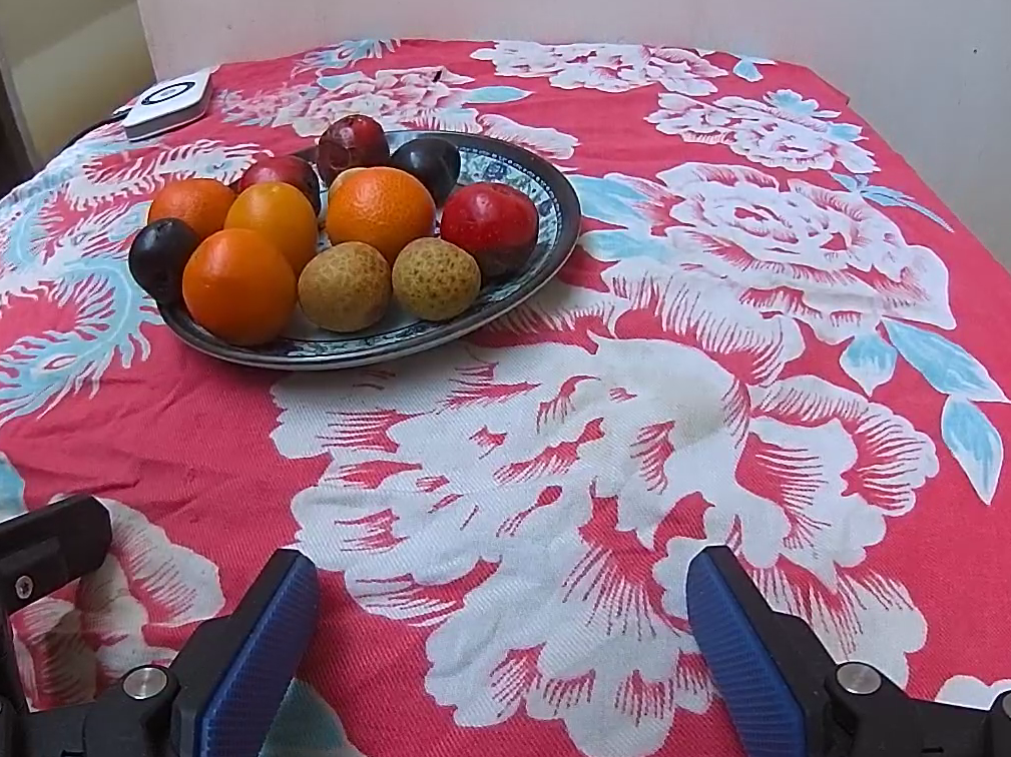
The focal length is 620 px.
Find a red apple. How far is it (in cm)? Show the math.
Position in the image: (490, 220)
Edges: (457, 190), (528, 258)
Apparent size = sqrt((528 - 457)^2 + (258 - 190)^2) = 98 px
Real size ≈ 2.9 cm
Depth = focal length * real size / apparent size = 620 * 2.9 / 98 = 18.3 cm
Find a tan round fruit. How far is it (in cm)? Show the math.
Position in the image: (345, 288)
Edges: (344, 243), (344, 331)
Apparent size = 331 - 243 = 88 px
Real size ≈ 2.4 cm
Depth = focal length * real size / apparent size = 620 * 2.4 / 88 = 16.9 cm
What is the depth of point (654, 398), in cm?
15.7
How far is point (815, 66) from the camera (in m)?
0.394
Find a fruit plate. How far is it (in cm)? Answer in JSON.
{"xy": [306, 347], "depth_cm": 16.8}
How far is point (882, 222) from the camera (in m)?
0.227
